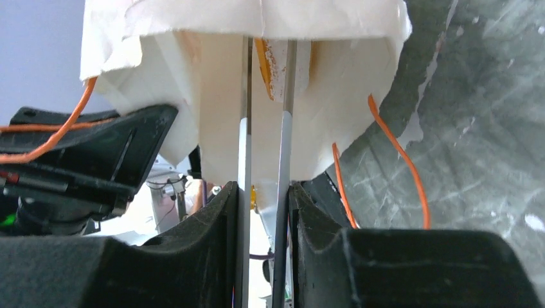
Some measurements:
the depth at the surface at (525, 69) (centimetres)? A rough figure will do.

11

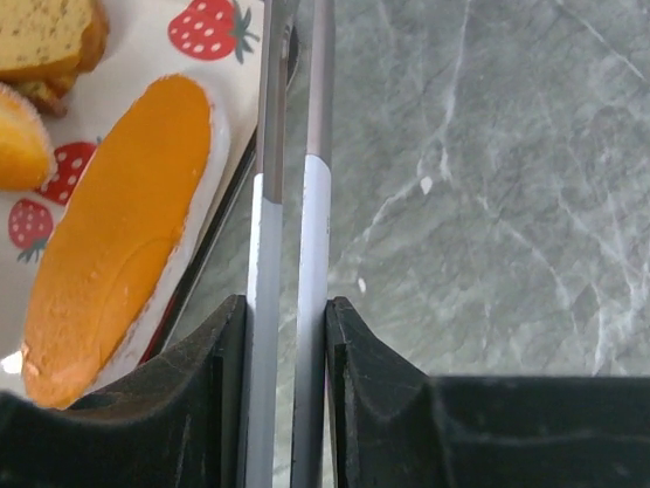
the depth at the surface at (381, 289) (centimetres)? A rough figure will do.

31

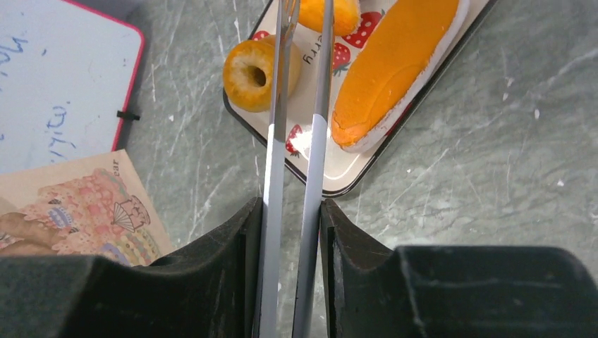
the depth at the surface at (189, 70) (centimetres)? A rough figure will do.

54

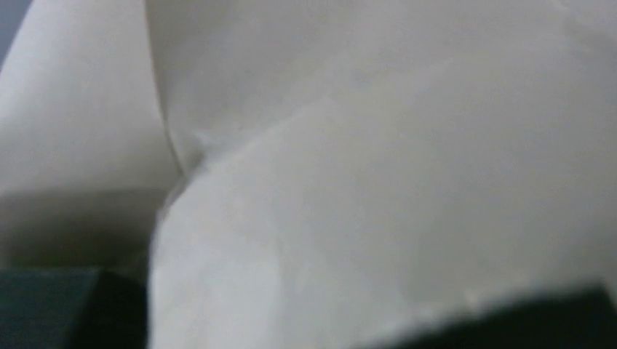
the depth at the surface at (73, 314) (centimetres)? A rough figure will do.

3

